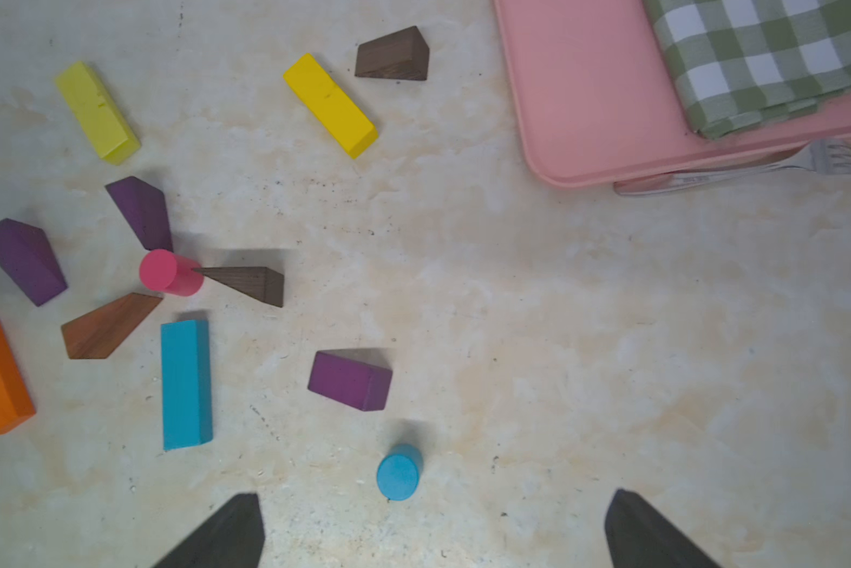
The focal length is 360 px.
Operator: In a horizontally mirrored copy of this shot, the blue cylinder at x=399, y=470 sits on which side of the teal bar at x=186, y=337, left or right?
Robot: Left.
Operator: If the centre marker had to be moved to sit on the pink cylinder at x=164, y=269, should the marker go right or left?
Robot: Left.
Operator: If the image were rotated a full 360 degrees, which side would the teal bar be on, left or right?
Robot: Left.
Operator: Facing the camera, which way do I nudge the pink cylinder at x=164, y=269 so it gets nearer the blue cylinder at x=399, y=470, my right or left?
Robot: Left.
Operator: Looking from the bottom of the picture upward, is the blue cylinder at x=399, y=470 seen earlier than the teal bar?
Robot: Yes.
